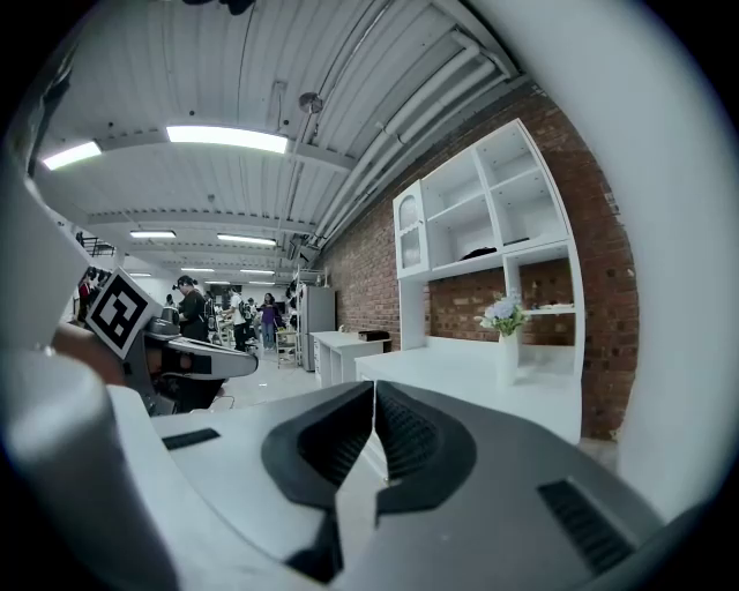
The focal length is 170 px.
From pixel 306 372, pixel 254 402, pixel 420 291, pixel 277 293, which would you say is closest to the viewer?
pixel 420 291

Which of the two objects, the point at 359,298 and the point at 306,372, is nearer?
the point at 359,298

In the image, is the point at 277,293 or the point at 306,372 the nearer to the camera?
the point at 306,372

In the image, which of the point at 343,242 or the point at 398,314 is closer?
the point at 398,314

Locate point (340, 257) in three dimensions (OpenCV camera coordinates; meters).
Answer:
(-0.588, -0.656, 2.982)

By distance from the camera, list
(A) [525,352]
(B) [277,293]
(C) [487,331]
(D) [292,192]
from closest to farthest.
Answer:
(A) [525,352], (C) [487,331], (D) [292,192], (B) [277,293]

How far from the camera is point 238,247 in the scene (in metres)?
3.701

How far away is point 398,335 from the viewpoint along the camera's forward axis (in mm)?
1626

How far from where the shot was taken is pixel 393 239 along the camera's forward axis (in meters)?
1.742

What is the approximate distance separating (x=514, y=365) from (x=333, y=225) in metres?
2.803

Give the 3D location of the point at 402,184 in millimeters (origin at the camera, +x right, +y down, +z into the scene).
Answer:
(303, -1169, 1633)

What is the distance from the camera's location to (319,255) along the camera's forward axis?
422.0 cm

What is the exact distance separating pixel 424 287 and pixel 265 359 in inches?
140.28

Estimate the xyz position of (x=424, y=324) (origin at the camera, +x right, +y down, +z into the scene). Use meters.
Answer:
(0.382, 0.224, 1.270)

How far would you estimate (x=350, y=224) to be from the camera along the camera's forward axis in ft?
8.811

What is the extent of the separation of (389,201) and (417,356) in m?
1.648

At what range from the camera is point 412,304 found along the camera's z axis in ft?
4.030

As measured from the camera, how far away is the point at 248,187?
1.995 m

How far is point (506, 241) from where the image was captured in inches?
25.58

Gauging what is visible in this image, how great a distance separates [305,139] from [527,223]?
2.136 meters

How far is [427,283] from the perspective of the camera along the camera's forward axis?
1.337 m

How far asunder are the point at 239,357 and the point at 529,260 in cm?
99.7

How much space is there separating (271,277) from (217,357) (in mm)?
4938
